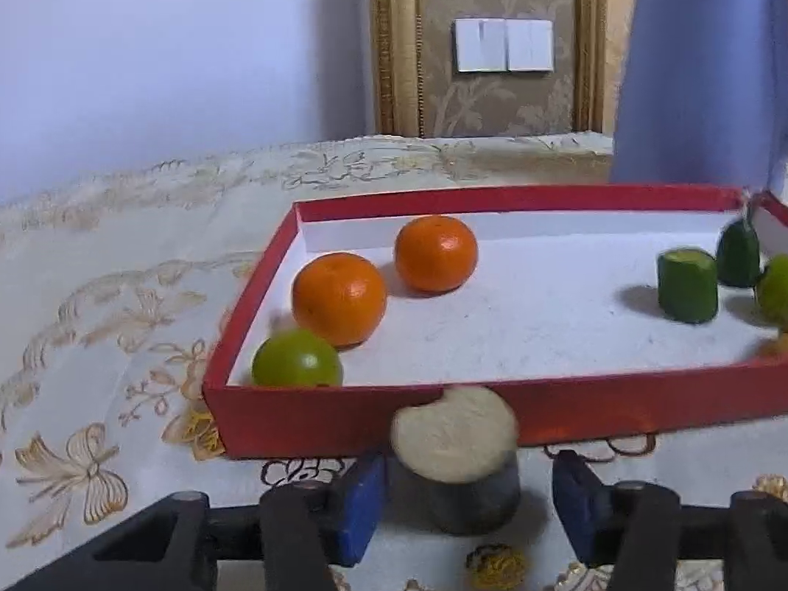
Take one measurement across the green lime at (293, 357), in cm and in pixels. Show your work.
Physical size ≈ 3.3 cm
Opposite edges: (253, 357), (339, 357)
Apparent size = 339 − 253 = 86 px
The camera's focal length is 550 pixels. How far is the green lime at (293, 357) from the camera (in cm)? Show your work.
Depth = focal length × physical size ÷ apparent size = 550 × 3.3 ÷ 86 = 21.1 cm
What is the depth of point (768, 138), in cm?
36.4
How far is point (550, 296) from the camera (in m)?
0.290
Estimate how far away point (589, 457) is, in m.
0.193
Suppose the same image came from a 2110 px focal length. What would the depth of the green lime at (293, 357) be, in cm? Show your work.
Depth = focal length × physical size ÷ apparent size = 2110 × 3.3 ÷ 86 = 81.0 cm
